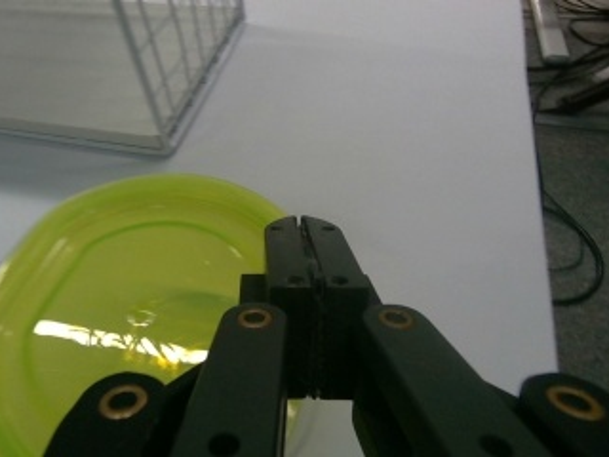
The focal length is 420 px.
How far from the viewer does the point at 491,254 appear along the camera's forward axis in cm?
20.2

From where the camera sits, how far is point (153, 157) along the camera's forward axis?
241 mm

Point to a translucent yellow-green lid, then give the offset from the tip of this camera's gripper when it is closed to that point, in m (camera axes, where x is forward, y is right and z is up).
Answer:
[118, 305], offset (0.049, -0.073, -0.025)

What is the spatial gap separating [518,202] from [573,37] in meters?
1.62

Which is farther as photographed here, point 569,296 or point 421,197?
point 569,296

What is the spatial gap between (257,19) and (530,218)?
0.25m

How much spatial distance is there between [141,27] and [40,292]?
23.5 cm

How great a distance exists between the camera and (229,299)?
6.77 inches

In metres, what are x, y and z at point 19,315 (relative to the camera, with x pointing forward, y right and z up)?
(0.150, -0.111, -0.034)

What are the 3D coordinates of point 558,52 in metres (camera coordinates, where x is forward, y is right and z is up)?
(1.365, 0.787, 0.550)

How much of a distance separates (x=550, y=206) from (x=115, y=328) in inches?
46.92

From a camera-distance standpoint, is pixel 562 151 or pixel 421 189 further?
pixel 562 151

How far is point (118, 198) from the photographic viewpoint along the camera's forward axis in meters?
0.16

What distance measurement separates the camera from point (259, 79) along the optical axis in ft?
0.93

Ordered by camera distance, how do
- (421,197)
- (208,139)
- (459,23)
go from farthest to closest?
(459,23)
(208,139)
(421,197)

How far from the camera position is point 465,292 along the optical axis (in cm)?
19.0

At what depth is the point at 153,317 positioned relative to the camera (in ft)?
0.53

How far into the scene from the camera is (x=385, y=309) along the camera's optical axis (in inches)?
2.96
